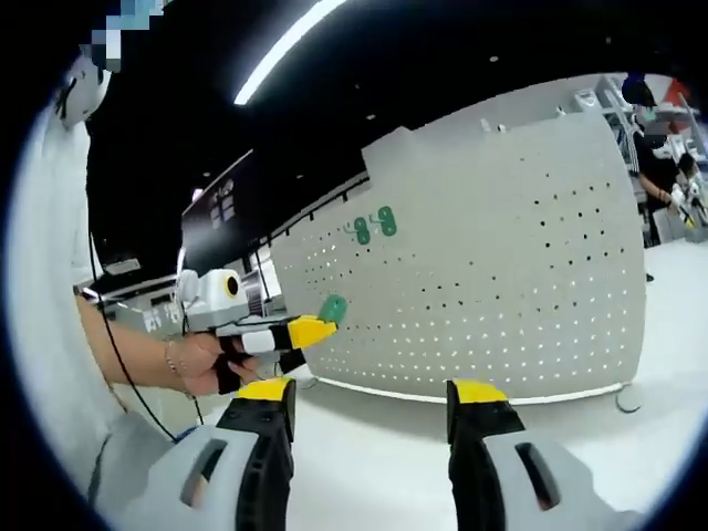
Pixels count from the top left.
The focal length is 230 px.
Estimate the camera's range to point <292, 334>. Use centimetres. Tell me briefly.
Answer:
Point <292, 334> appears at a camera distance of 21.9 centimetres.
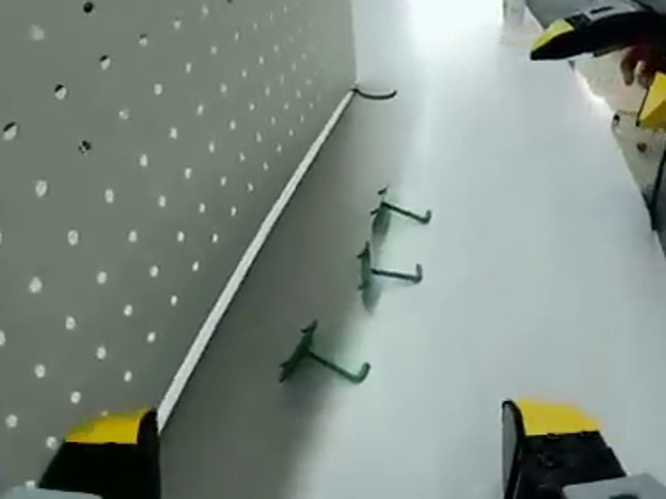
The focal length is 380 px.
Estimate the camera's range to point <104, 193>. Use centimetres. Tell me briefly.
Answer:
Point <104, 193> appears at a camera distance of 13.9 centimetres.
